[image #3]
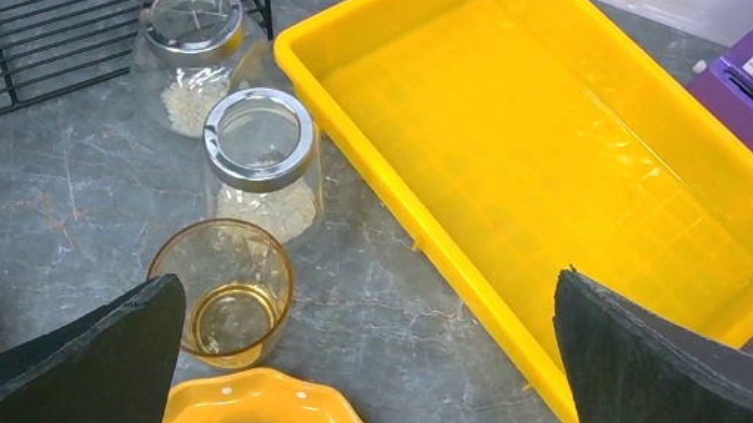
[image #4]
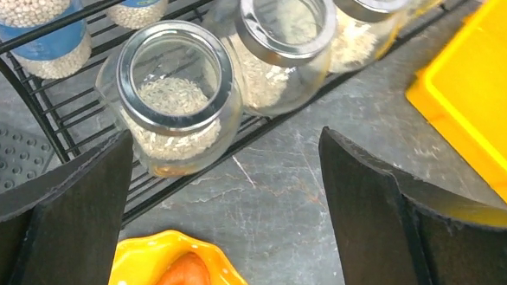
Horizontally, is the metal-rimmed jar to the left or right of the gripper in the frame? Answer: Left
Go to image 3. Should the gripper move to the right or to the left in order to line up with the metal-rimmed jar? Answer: Left
